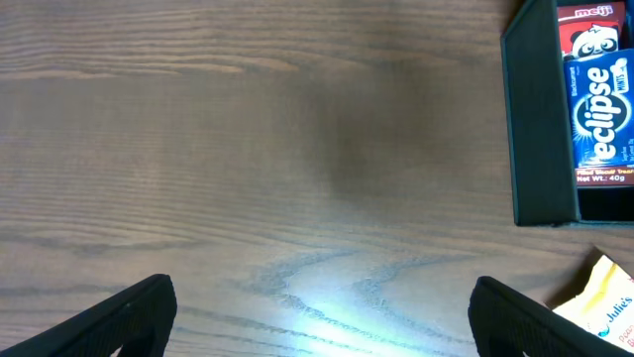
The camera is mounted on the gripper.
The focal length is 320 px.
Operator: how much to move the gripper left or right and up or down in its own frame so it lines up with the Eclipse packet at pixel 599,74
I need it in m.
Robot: Right 0.190 meters; up 0.041 meters
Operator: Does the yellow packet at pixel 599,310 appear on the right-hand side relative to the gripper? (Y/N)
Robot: Y
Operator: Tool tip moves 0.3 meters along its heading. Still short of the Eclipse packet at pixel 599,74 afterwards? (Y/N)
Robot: N
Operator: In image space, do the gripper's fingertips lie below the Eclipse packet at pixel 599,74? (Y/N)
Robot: Y
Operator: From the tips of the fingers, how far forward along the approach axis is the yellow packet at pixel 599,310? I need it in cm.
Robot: 10.7 centimeters
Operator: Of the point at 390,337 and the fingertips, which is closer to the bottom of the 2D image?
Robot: The point at 390,337
